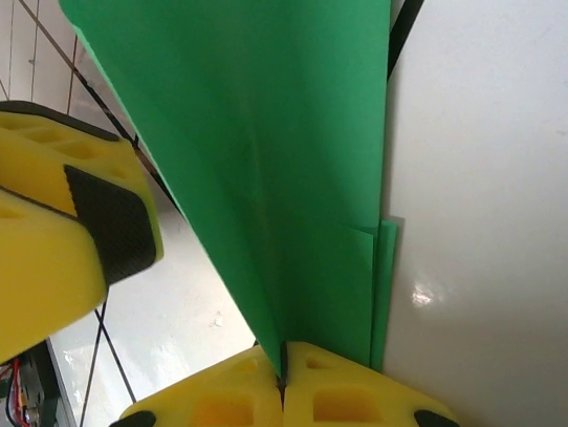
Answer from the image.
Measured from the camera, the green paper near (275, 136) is 90 mm away.
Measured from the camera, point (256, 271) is 88 mm away.
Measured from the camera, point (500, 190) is 65 mm away.
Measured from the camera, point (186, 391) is 69 mm away.
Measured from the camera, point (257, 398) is 68 mm away.
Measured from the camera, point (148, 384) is 170 mm away.
